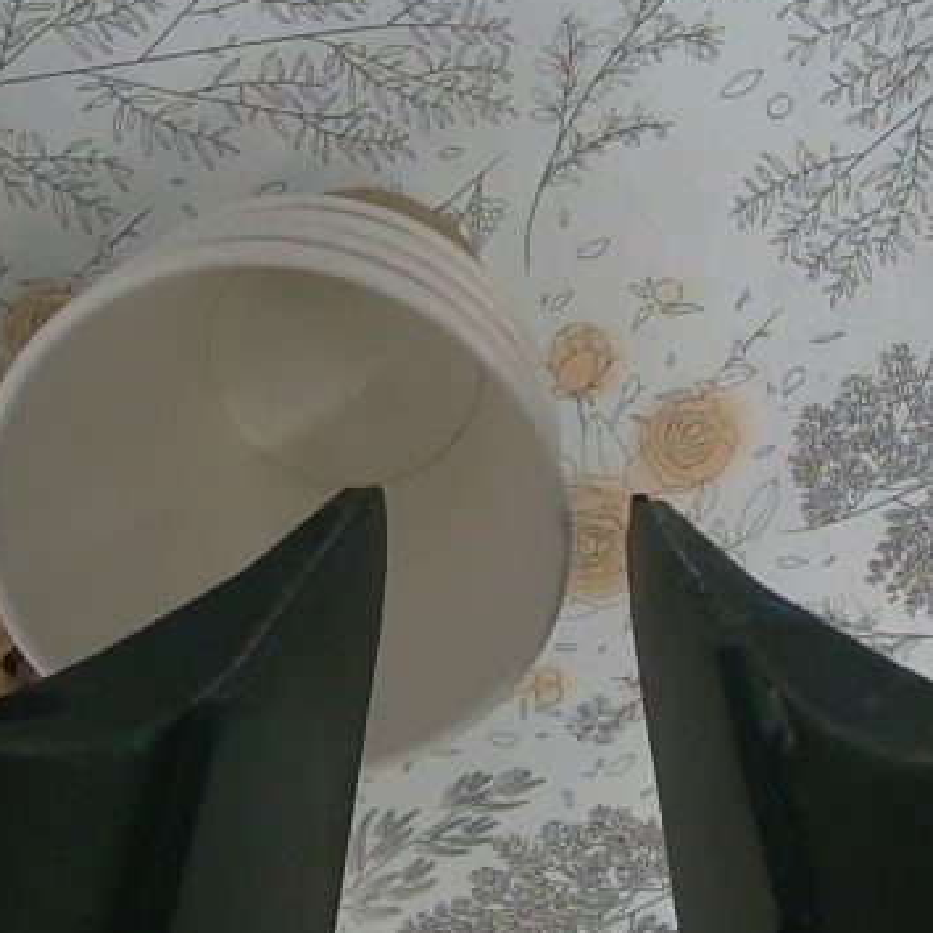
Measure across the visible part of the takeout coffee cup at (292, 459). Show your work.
Real size ≈ 8.6 cm
Edges: (4, 381), (568, 535)
Size in the image = √((568 − 4)² + (535 − 381)²) = 585 px
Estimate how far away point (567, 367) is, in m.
0.285
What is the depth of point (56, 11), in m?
0.252
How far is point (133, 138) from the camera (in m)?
0.262
